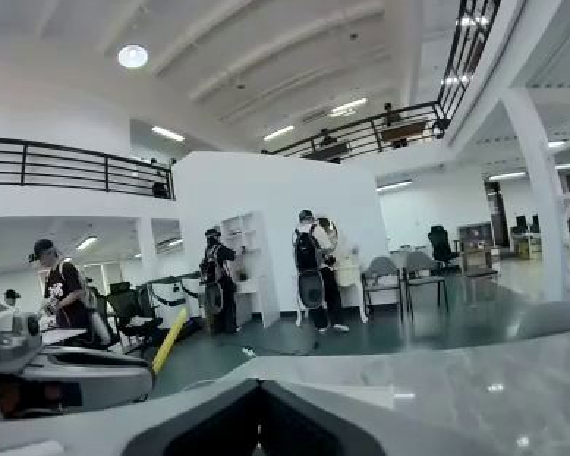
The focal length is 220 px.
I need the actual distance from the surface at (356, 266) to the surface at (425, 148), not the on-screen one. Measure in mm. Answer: 3080mm
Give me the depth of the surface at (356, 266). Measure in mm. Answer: 2765mm
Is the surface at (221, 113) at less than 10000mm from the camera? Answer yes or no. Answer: yes
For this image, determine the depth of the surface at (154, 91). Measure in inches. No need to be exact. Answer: 191in
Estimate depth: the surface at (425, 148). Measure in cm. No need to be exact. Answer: 405cm
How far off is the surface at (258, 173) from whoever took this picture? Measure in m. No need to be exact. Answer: 3.79m
